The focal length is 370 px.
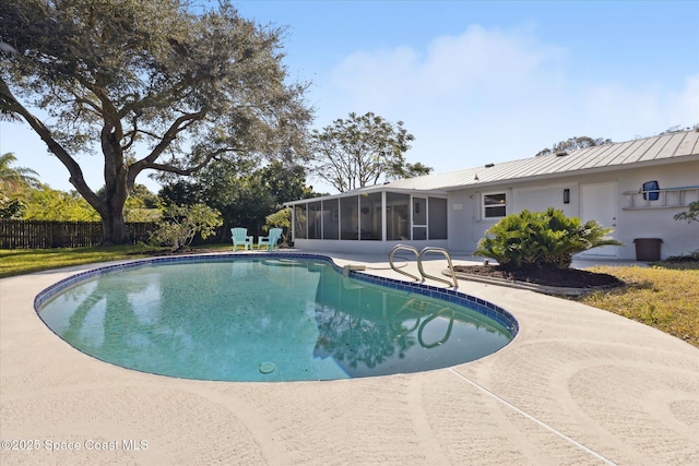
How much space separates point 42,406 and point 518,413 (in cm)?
267

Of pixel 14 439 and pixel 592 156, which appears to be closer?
pixel 14 439

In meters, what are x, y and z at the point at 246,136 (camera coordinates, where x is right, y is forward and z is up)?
(-4.44, 15.73, 4.13)

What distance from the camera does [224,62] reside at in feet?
46.6

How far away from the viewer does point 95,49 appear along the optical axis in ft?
39.0

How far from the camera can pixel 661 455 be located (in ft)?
5.23

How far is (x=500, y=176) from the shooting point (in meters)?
11.8

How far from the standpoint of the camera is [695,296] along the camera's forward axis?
14.9 feet

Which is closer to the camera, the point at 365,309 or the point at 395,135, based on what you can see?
the point at 365,309

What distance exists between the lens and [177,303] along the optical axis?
19.8 feet

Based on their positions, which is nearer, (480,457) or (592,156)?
(480,457)

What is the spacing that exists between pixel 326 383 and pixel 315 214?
45.2 ft

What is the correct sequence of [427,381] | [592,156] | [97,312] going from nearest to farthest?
[427,381] → [97,312] → [592,156]

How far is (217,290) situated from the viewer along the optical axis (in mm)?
7250

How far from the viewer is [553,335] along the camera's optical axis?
3.43 meters

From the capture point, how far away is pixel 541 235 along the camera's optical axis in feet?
20.9

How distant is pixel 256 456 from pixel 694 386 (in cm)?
269

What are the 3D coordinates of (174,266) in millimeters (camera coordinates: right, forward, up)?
(-5464, 11398, -1055)

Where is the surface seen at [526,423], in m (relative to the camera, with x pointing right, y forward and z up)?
(0.91, 1.88, -0.98)

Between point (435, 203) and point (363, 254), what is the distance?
10.8 ft

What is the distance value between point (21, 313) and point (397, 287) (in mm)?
5461

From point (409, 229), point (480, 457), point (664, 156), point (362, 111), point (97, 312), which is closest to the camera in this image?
point (480, 457)

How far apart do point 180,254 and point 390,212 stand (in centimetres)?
772
